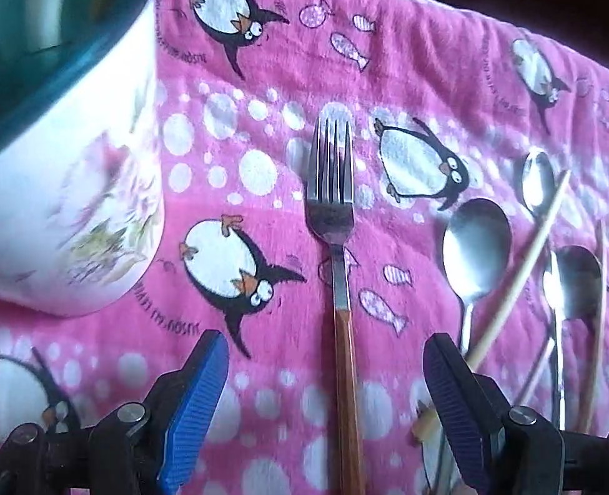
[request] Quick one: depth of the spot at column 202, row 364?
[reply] 100 millimetres
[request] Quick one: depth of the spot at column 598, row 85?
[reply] 202 millimetres
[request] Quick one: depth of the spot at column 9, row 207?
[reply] 64 millimetres
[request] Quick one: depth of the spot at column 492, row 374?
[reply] 155 millimetres
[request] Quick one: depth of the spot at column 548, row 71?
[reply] 197 millimetres
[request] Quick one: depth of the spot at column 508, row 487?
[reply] 59 millimetres
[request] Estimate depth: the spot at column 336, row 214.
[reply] 180 millimetres
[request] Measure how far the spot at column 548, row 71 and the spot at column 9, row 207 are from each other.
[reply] 280 millimetres
